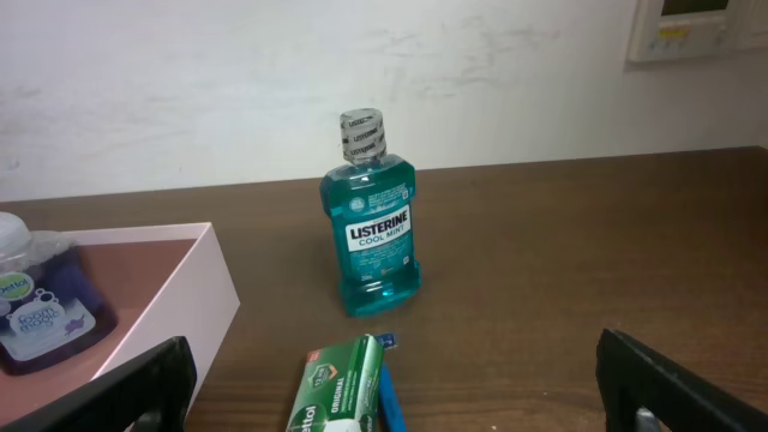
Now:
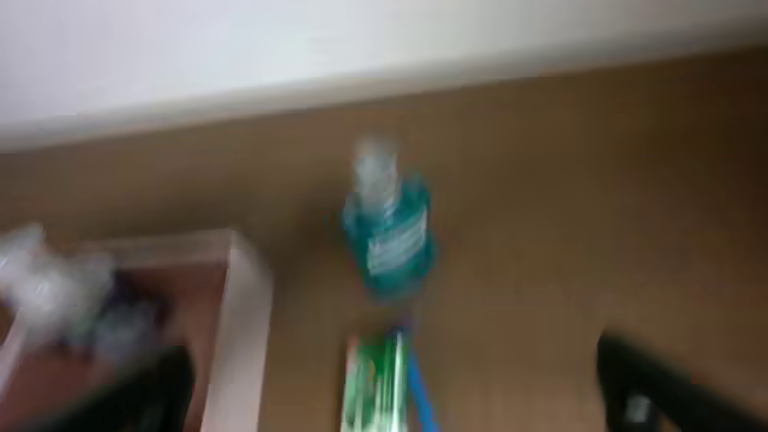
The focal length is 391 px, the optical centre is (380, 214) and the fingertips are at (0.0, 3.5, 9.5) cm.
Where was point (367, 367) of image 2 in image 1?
[328, 371]
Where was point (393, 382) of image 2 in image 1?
[358, 381]
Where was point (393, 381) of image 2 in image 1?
[358, 380]
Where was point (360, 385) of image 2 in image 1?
[316, 384]
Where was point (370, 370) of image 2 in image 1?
[331, 373]
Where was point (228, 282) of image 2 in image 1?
[191, 251]
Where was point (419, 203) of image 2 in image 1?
[404, 177]
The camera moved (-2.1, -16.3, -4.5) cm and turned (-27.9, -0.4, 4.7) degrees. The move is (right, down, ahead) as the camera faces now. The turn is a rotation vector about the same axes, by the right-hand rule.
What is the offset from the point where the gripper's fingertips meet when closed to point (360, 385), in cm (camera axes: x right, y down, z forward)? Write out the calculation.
Same point in image 1: (316, 384)
Lens distortion: small
With the camera's turn undone = (316, 384) rotated by (27.9, 0.4, -4.7) degrees = (329, 188)
Shift in y = 188 − 385 = -197 px
Pixels from centre = 188 − 214 = -26 px
Depth = (focal length × move down − pixels from centre × move ahead) ÷ shift = (391 × (-16.3) − (-26) × (-4.5)) ÷ (-197) = (-6373.3 − 117) ÷ (-197) = -6490.3 ÷ (-197) = 32.9 cm
Right of the camera = (x − centre x) × depth ÷ focal length = (360 − 380) × 32.9 ÷ 391 = -1.7 cm
Down from the camera = (y − centre y) × depth ÷ focal length = (385 − 214) × 32.9 ÷ 391 = 14.4 cm
Offset = (right, down, depth) − fingertips = (-1.7, 14.4, 32.9) − (0.0, 3.5, 9.5) = (-1.7, 10.9, 23.4) cm
Between the fingers? no
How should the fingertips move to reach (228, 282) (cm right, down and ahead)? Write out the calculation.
Same point in image 1: (191, 251)
Lens distortion: small
With the camera's turn undone = (191, 251) rotated by (27.9, 0.4, -4.7) degrees = (178, 70)
Shift in y = 70 − 282 = -212 px
Pixels from centre = 70 − 214 = -144 px
Depth = (focal length × move down − pixels from centre × move ahead) ÷ shift = (391 × (-16.3) − (-144) × (-4.5)) ÷ (-212) = (-6373.3 − 648) ÷ (-212) = -7021.3 ÷ (-212) = 33.1 cm
Right of the camera = (x − centre x) × depth ÷ focal length = (228 − 380) × 33.1 ÷ 391 = -12.9 cm
Down from the camera = (y − centre y) × depth ÷ focal length = (282 − 214) × 33.1 ÷ 391 = 5.8 cm
Offset = (right, down, depth) − fingertips = (-12.9, 5.8, 33.1) − (0.0, 3.5, 9.5) = (-12.9, 2.3, 23.6) cm
Between the fingers? no
